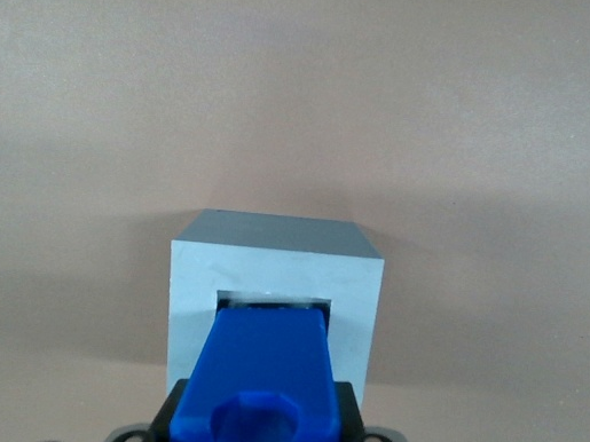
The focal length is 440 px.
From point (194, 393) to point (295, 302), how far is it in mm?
74

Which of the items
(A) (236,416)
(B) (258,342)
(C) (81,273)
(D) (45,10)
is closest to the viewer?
(A) (236,416)

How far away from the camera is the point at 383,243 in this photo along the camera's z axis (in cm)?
26.8

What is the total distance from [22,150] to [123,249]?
0.253 feet

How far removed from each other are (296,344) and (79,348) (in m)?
0.18

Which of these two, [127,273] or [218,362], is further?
[127,273]

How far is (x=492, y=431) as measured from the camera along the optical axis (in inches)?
11.68

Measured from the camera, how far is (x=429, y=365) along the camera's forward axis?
0.28 metres

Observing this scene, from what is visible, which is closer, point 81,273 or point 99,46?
point 99,46

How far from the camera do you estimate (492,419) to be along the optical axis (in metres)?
0.29

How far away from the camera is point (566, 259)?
10.80 inches

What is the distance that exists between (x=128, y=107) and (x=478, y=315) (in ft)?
0.81

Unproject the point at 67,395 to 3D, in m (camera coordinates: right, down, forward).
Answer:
(-0.147, 0.113, 0.279)

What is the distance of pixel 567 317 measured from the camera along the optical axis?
0.926ft

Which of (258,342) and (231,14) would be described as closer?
(258,342)

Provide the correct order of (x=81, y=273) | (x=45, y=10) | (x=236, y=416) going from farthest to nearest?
(x=81, y=273)
(x=45, y=10)
(x=236, y=416)

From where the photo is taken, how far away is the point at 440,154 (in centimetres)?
25.9

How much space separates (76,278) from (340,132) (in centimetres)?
18.0

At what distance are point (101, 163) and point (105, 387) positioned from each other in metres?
0.14

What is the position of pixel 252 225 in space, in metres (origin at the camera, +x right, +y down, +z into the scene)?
(-0.022, 0.002, 0.228)

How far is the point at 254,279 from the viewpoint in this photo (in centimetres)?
18.6

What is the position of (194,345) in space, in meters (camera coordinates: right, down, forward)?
(-0.044, 0.055, 0.192)

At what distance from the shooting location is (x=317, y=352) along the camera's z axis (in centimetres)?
15.3
